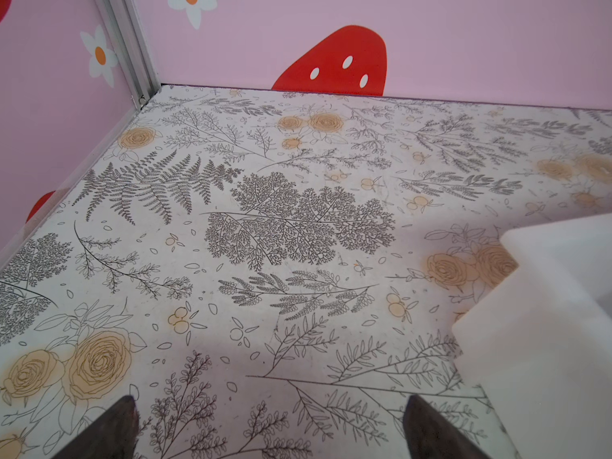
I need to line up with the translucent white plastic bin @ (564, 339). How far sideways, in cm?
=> 10.6cm right.
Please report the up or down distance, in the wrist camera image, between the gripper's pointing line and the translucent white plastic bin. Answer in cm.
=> 1.9cm up.
